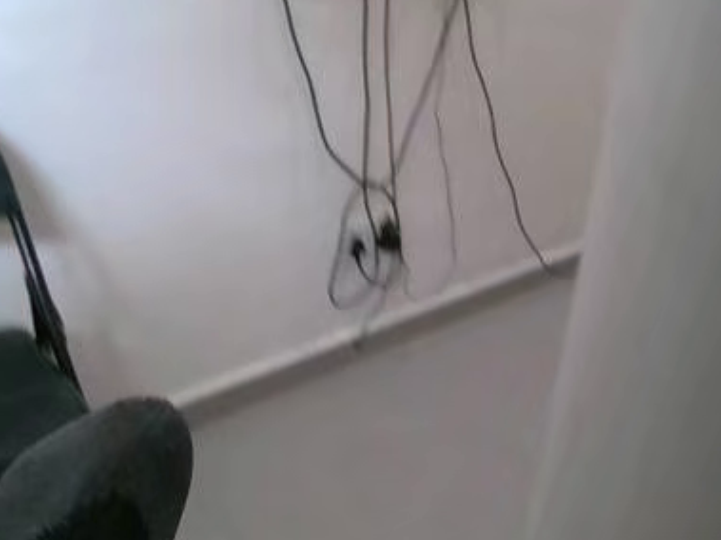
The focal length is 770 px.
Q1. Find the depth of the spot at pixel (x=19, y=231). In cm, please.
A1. 99.3 cm or so.

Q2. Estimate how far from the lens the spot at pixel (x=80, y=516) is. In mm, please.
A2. 70 mm.

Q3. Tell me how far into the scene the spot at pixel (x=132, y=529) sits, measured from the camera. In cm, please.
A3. Estimated at 7.8 cm.

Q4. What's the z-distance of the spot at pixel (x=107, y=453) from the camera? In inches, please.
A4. It's roughly 3.2 in from the lens.

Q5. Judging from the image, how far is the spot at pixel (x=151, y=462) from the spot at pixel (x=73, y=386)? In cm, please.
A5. I'd say 95.7 cm.

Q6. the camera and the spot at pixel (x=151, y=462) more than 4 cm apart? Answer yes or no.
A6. yes

